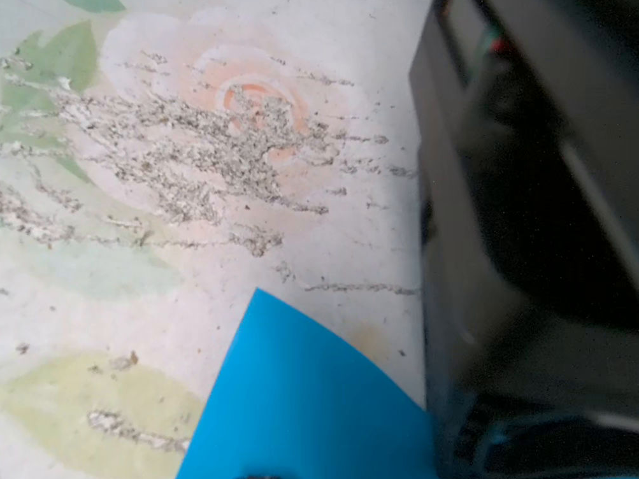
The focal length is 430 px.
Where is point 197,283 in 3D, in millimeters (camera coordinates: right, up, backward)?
(-34, -12, -115)

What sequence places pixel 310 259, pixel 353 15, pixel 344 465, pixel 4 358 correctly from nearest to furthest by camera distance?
pixel 4 358
pixel 344 465
pixel 310 259
pixel 353 15

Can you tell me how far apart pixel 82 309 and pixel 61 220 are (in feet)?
0.08

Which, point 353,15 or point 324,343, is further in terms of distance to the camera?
point 353,15

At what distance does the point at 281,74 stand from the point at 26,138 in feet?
0.30

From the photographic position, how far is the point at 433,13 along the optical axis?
0.09 m

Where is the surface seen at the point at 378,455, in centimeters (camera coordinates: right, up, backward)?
(1.4, -5.2, -11.3)

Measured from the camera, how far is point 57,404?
0.09 metres

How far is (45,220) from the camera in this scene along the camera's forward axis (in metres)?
0.11

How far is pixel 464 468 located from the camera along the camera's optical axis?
10.4 cm

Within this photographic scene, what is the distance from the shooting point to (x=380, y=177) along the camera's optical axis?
0.16 metres

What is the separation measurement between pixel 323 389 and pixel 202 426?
1.31 inches

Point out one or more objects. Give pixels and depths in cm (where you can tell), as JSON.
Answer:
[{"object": "blue paper", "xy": [343, 436], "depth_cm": 11.2}, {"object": "black housing", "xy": [587, 218]}]

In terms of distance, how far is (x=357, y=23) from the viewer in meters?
0.19

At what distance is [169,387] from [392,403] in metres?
0.06

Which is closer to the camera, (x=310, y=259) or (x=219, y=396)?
(x=219, y=396)

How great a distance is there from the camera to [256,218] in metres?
0.13

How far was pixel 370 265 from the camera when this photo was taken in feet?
0.46
